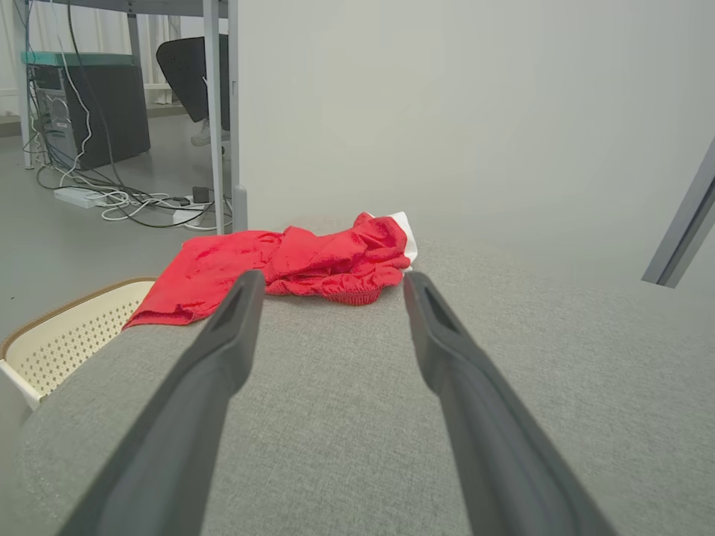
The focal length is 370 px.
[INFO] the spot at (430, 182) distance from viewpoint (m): 0.813
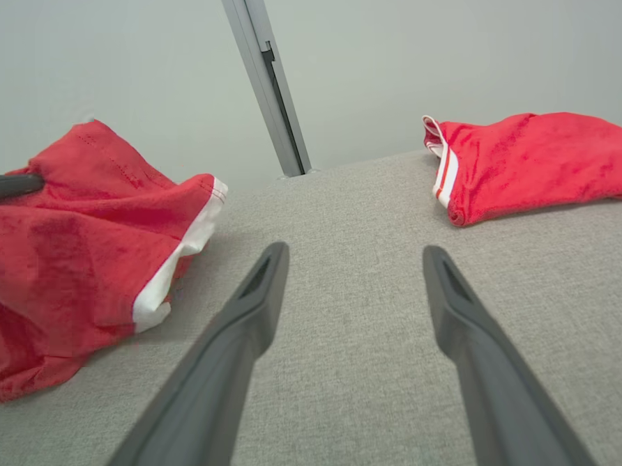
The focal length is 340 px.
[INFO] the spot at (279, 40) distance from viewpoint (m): 0.611
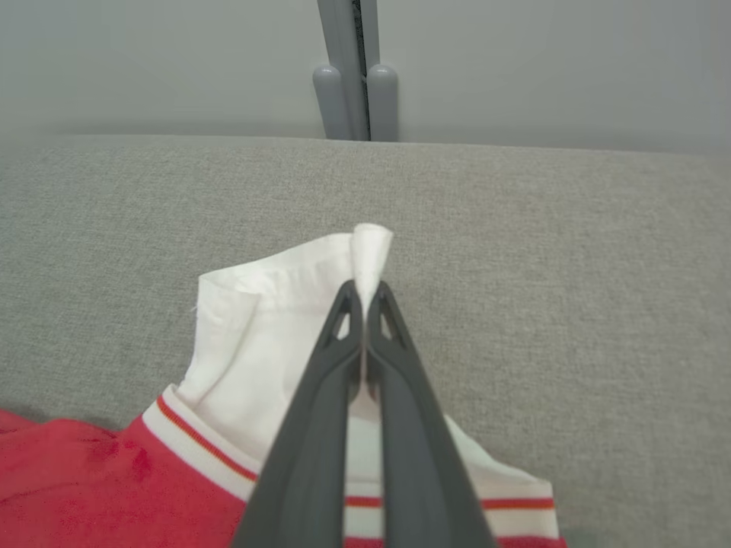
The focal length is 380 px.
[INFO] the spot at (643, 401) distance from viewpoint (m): 0.148
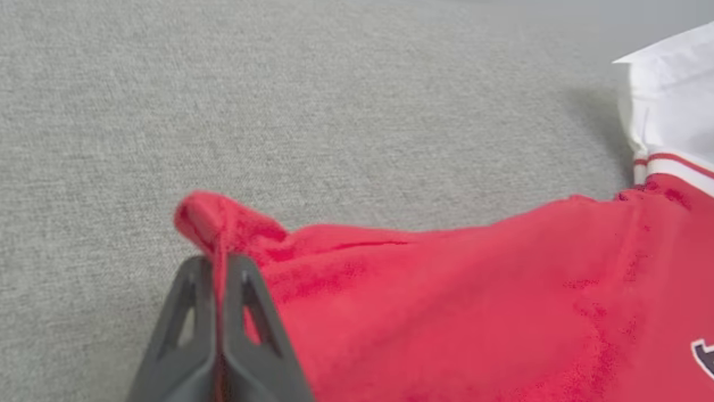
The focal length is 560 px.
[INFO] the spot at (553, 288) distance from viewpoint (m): 0.221
